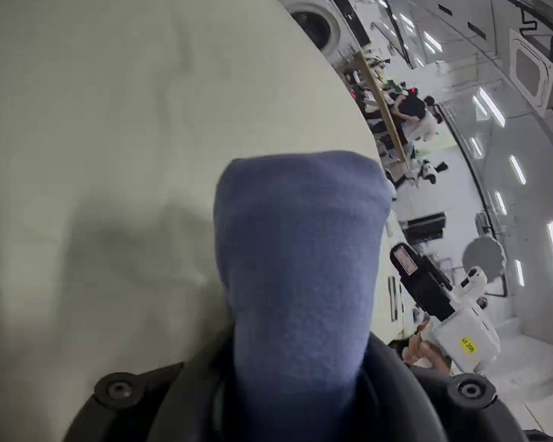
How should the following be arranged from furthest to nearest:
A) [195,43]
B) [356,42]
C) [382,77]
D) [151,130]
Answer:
1. [382,77]
2. [356,42]
3. [195,43]
4. [151,130]

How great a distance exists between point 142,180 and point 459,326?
370 millimetres

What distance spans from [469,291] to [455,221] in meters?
6.158

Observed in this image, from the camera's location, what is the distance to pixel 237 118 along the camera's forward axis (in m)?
0.243

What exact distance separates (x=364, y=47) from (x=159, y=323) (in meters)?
1.734

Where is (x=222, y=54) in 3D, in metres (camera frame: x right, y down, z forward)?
(-0.079, -0.226, 0.236)

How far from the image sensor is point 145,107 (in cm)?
14.8

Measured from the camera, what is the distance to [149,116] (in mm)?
151

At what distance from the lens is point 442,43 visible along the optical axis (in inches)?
164.51

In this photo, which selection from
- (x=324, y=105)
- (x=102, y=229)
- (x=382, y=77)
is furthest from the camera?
(x=382, y=77)

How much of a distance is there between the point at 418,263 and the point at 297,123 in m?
0.313

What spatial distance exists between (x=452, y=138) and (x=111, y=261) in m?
5.841

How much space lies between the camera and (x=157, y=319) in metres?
0.138

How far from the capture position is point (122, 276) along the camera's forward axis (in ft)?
0.407

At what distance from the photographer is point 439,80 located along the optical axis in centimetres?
439.2

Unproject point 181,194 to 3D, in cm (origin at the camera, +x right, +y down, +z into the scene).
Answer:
(-8.0, -2.1, 17.2)

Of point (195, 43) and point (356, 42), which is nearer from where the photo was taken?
point (195, 43)

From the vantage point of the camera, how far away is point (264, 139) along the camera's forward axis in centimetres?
28.1

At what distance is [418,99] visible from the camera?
2.770 meters

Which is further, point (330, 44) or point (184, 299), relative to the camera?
point (330, 44)

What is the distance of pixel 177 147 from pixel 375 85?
1777 millimetres

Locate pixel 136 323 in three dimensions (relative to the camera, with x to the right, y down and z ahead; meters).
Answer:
(-0.100, 0.073, 0.124)

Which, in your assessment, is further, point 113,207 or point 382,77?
point 382,77
